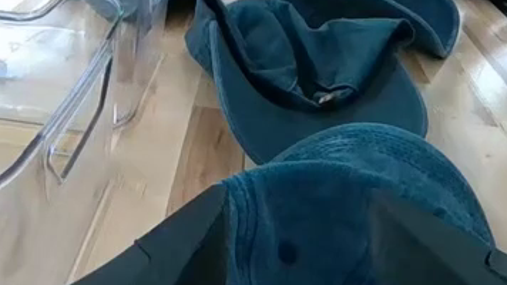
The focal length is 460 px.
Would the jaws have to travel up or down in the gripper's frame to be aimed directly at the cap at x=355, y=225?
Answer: down
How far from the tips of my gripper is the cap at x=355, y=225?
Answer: 10.2 centimetres
